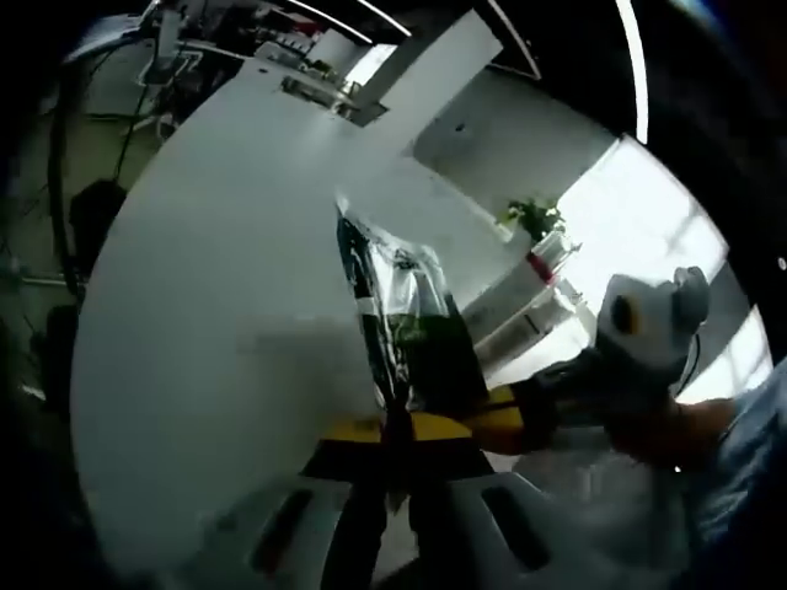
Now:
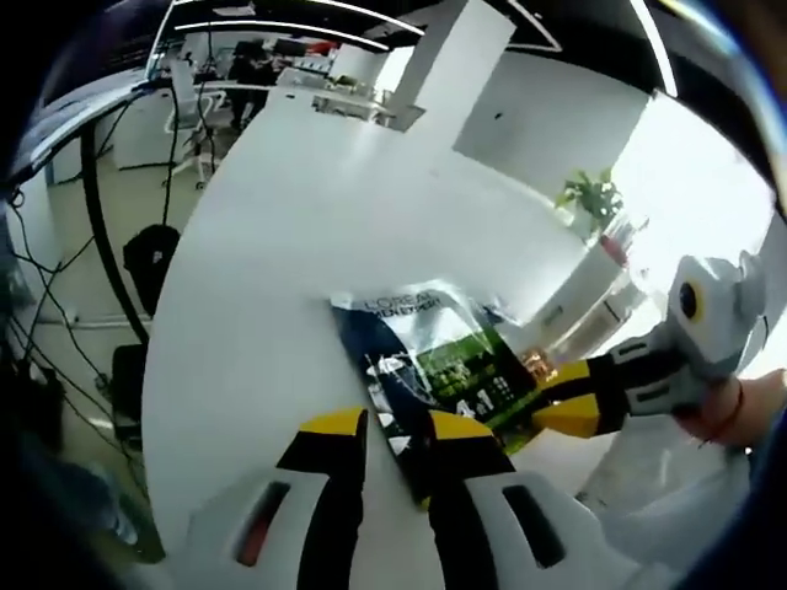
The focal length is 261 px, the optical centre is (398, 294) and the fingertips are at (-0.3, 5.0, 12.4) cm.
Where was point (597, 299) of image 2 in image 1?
[517, 310]
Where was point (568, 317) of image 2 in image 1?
[486, 326]
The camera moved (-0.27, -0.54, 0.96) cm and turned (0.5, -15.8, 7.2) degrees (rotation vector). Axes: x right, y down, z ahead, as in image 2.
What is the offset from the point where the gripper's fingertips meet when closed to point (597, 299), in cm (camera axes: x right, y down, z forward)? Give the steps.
Same point in image 1: (517, 310)
Lens distortion: too large to triangulate
Depth by eye ≈ 19.9 cm
Right of the camera ≈ 19.2 cm
Down from the camera ≈ 0.5 cm
From the fingertips = (right, down, depth) - fingertips = (19.2, 0.5, 19.9) - (-0.3, 5.0, 12.4) = (19.5, -4.5, 7.5) cm
If I closed now, would that point be between the fingertips? no
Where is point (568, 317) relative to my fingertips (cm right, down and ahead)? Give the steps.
Same point in image 1: (486, 326)
Lens distortion: too large to triangulate
Depth by eye ≈ 22.2 cm
Right of the camera ≈ 17.2 cm
Down from the camera ≈ 2.4 cm
From the fingertips = (right, down, depth) - fingertips = (17.2, 2.4, 22.2) - (-0.3, 5.0, 12.4) = (17.5, -2.6, 9.8) cm
If I closed now, would that point be between the fingertips? no
